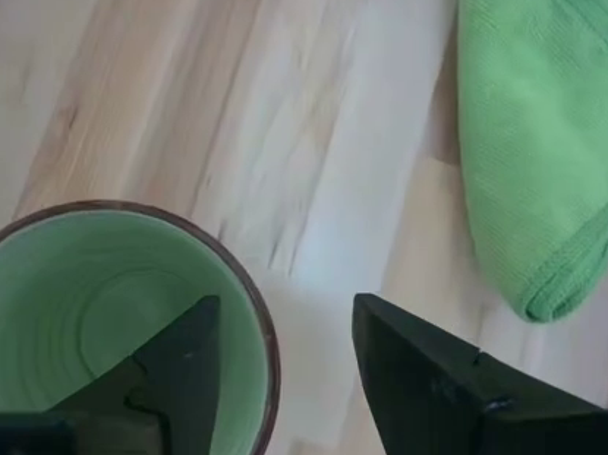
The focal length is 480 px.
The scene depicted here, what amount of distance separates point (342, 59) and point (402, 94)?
0.117 feet

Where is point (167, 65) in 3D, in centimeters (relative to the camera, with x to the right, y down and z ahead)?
(-6.7, -8.0, 22.7)

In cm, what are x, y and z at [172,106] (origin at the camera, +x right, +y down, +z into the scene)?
(-6.4, -5.9, 22.5)

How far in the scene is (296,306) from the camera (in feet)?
0.747

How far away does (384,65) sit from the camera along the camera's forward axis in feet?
0.828

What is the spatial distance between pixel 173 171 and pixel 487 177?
14.8 centimetres

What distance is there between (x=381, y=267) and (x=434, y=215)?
3.8cm

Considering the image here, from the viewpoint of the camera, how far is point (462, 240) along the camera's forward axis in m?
0.250

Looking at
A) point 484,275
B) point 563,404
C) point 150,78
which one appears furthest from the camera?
point 484,275

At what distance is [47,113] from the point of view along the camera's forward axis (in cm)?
21.1

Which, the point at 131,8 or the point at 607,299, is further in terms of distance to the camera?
the point at 607,299

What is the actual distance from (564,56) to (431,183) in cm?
8.6

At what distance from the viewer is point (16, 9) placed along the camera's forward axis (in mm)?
213

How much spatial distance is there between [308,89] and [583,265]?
0.144 m

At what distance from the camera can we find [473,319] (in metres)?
0.247

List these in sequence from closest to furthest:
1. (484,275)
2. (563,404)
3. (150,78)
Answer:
1. (563,404)
2. (150,78)
3. (484,275)

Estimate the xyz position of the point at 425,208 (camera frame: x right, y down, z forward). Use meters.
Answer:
(0.060, -0.010, 0.248)

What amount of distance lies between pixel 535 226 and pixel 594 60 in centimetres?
9.3

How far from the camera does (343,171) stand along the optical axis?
241 mm

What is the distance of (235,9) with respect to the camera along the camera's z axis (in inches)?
9.36

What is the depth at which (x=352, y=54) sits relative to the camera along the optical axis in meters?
0.249

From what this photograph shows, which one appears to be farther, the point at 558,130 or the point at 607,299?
the point at 607,299

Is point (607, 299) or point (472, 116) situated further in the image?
point (607, 299)
